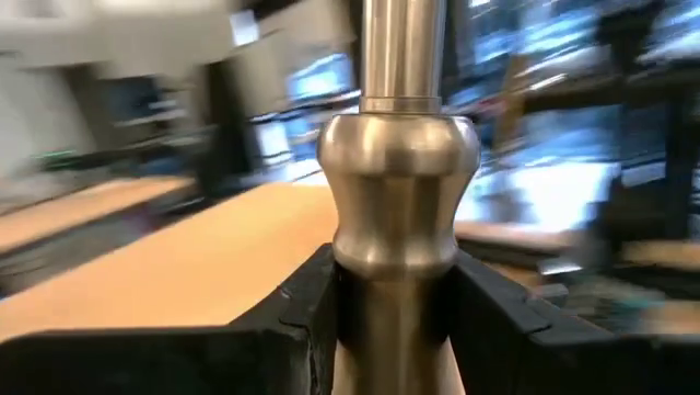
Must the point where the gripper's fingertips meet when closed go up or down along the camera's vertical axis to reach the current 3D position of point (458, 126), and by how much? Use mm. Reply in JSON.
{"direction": "up", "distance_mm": 36}

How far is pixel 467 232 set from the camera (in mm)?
873

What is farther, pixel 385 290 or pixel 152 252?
pixel 152 252

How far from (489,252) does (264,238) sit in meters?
0.557

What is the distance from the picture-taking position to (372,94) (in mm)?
80

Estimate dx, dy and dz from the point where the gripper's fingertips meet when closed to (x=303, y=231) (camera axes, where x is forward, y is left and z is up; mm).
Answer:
(819, 140, -61)

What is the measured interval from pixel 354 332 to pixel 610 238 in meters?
0.630

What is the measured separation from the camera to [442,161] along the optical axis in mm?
76

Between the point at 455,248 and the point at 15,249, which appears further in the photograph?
the point at 15,249

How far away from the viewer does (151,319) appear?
67.5 cm

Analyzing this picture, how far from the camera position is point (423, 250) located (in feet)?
0.268

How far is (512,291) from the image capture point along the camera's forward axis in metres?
0.074

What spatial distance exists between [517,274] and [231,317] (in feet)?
1.756

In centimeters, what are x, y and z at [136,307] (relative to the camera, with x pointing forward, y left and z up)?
(73.1, 45.2, -22.4)

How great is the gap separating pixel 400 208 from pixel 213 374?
5.1 cm

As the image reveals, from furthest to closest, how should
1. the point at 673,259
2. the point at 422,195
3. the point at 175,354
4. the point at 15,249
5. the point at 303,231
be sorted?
the point at 15,249 > the point at 303,231 > the point at 673,259 > the point at 422,195 > the point at 175,354

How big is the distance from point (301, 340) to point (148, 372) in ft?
0.090

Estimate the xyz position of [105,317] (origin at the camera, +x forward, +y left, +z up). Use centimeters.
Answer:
(72.2, 51.1, -24.2)

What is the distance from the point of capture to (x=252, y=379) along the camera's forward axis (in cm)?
4.1

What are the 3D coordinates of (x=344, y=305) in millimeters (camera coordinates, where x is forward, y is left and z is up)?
(89, 2, -26)

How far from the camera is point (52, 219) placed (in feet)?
6.754

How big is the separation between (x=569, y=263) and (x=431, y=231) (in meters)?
0.647

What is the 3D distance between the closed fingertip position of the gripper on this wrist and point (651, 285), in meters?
0.650

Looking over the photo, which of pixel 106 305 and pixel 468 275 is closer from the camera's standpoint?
pixel 468 275

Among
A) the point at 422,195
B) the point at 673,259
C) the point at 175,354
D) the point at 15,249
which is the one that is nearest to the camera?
the point at 175,354

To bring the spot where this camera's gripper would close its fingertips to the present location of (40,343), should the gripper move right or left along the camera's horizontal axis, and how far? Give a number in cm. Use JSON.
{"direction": "left", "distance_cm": 4.3}

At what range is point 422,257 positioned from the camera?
3.21 inches
